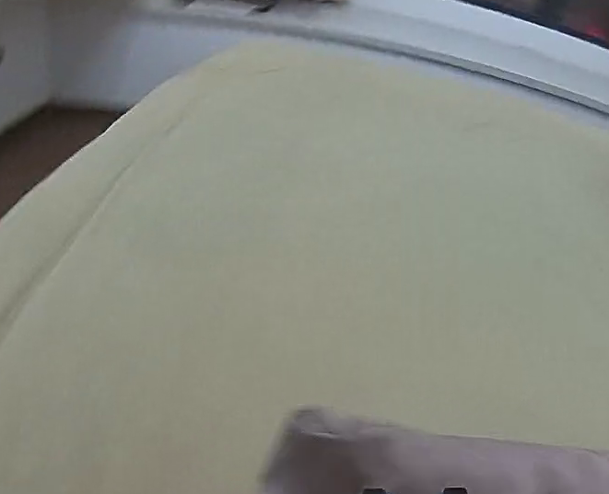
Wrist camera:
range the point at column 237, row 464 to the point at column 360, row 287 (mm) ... 278
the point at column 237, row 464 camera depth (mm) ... 388
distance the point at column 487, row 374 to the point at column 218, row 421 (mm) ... 266
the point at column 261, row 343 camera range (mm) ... 511
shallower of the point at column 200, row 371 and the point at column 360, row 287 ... point at column 200, row 371
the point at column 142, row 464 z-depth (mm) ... 377
